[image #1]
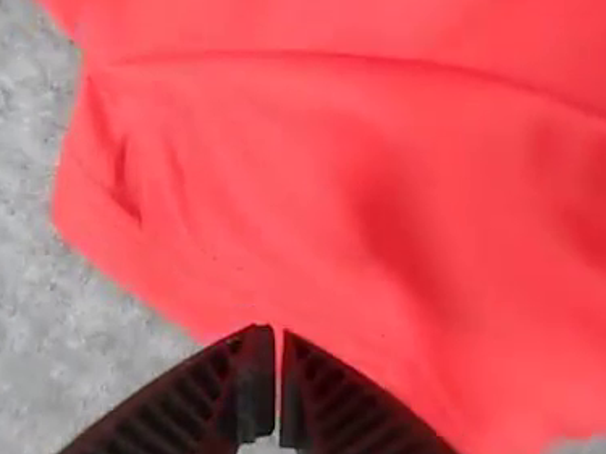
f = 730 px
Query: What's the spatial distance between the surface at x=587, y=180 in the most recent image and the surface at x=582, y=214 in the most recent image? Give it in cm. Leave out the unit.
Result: 0.8
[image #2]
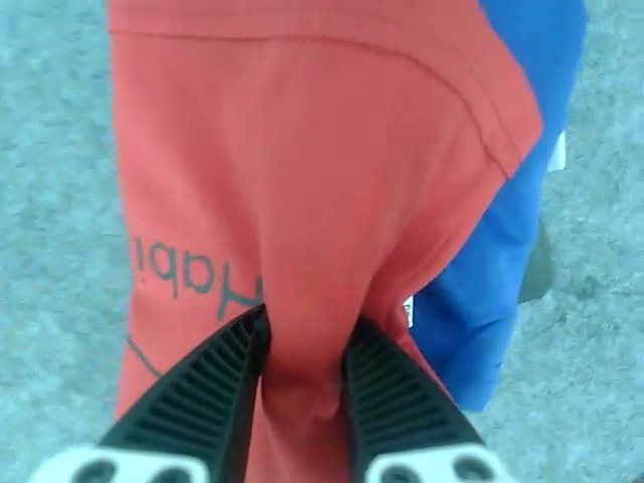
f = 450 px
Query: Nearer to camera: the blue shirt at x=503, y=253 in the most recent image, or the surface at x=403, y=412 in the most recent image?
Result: surface at x=403, y=412 in the most recent image
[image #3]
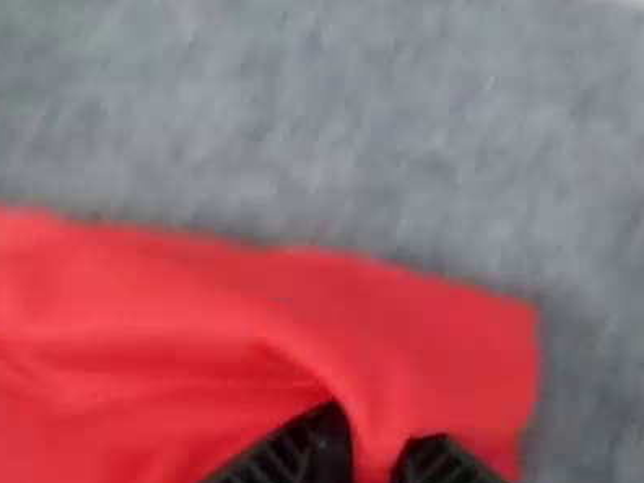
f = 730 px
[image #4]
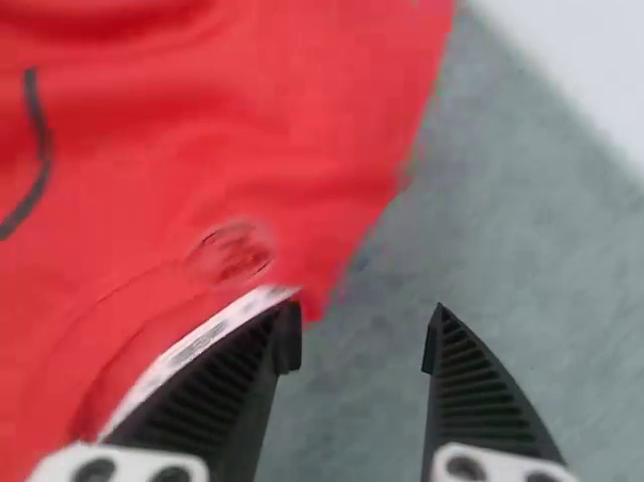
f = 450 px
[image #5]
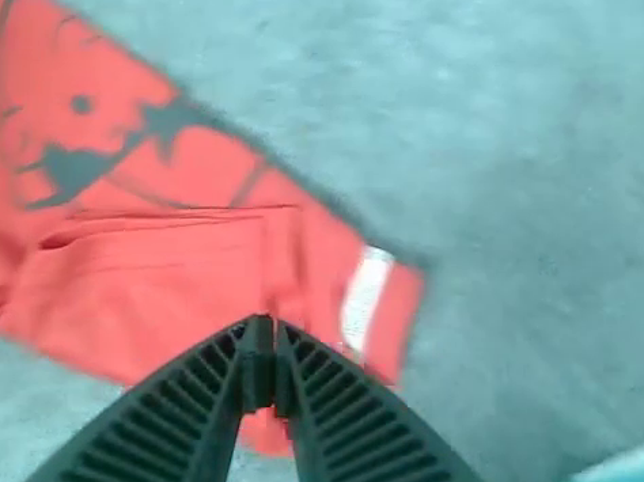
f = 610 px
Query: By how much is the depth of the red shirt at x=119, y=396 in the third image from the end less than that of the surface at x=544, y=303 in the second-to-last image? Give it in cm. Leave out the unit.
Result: 5.2
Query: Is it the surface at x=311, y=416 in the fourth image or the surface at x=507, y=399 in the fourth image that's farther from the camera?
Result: surface at x=311, y=416 in the fourth image
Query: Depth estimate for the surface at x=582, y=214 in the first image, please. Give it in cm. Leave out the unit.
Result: 15.7
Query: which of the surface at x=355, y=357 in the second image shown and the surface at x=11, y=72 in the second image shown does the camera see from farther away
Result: surface at x=11, y=72 in the second image shown
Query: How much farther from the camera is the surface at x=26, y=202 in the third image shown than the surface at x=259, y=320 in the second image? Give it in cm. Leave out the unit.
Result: 9.3
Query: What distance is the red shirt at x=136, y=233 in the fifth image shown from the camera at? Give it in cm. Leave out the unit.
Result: 27.0
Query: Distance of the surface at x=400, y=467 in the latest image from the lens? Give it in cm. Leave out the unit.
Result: 9.0
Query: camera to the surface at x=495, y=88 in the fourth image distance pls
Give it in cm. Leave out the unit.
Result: 22.1
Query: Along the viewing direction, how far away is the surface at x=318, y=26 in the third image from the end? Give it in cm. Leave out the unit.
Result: 23.5
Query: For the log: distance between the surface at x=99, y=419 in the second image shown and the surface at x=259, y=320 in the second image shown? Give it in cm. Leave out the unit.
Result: 19.0
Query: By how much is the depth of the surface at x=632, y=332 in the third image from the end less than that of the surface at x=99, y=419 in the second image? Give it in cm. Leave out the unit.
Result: 4.2
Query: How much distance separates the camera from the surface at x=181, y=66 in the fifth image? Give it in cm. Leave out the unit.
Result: 27.1
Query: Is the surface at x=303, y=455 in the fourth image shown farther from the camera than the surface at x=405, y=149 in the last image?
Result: no
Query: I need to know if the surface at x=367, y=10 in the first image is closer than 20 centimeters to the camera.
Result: yes
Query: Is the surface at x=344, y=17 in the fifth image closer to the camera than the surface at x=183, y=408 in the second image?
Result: no
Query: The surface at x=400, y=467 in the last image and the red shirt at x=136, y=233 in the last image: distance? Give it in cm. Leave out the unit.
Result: 20.6
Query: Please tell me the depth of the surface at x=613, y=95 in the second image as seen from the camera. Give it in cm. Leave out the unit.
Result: 21.3
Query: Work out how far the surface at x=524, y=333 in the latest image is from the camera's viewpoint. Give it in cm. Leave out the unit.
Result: 29.7
